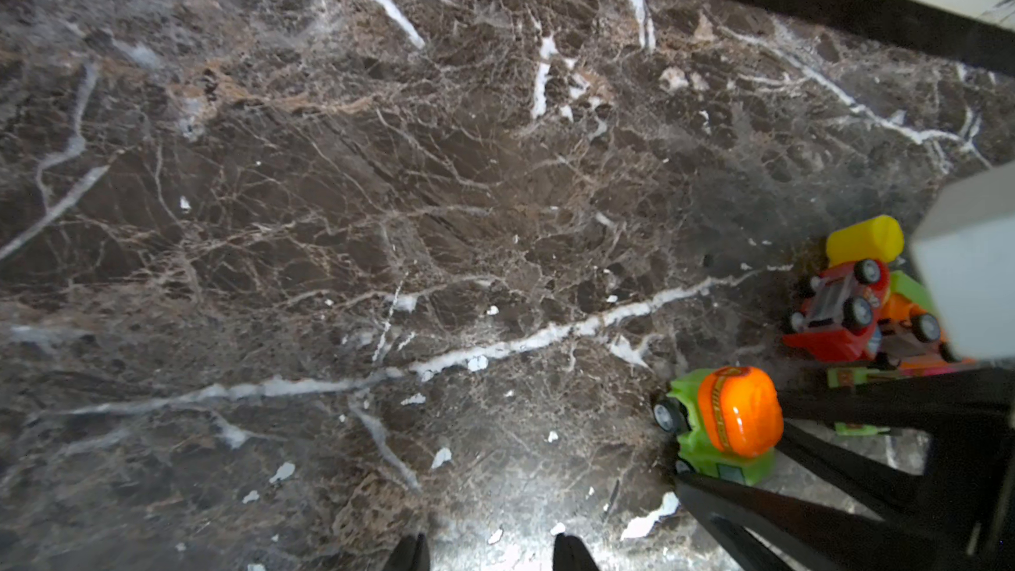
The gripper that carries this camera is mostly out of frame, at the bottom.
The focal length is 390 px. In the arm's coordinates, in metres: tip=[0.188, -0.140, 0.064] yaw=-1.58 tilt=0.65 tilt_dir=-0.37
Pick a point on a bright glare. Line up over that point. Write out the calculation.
Bright glare: pixel (505, 566)
Where the gripper would land: (453, 494)
Gap right in the picture ≈ 0.021 m
Gap up in the picture ≈ -0.026 m
Picture right, in the arm's axes = (cos(yaw), sin(yaw)) = (cos(-1.58), sin(-1.58)) = (-0.009, -1.000)
Picture up, in the arm's axes = (-sin(yaw), cos(yaw)) = (1.000, -0.009)
Move = gap right × picture right + gap up × picture up = 0.021 × (-0.009, -1.000) + (-0.026) × (1.000, -0.009) = (-0.026, -0.021) m
Target = tip + move = (0.188, -0.140) + (-0.026, -0.021) = (0.162, -0.161) m
Distance to move = √((-0.026)² + (-0.021)²) = 0.033 m
Lined up already (within 0.02 m)? 0.033 ≥ 0.02, so no
